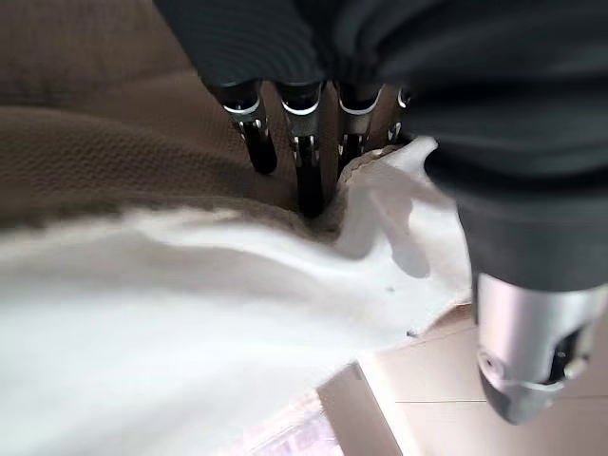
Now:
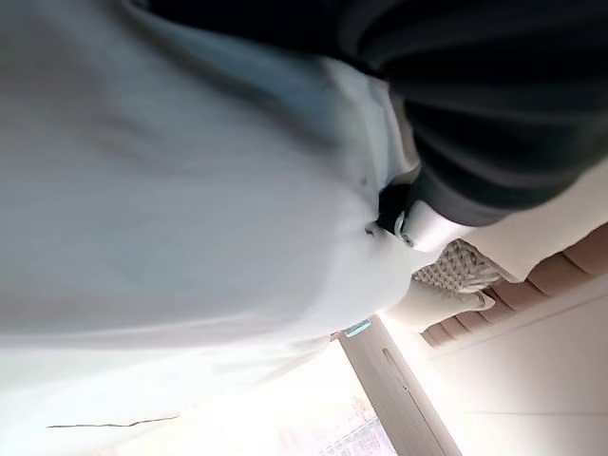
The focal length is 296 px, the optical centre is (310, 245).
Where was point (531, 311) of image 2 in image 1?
hidden
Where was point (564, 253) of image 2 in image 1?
hidden
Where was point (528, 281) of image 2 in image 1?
hidden
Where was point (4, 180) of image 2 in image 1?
out of view
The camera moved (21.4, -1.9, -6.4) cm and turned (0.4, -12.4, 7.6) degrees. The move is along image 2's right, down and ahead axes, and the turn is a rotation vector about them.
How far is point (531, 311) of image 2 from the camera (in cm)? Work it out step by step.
In image 1: hidden, so can't triangulate
Depth by eye: about 107.2 cm
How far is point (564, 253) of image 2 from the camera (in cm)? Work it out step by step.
In image 1: hidden, so can't triangulate
Depth by eye: about 95.0 cm
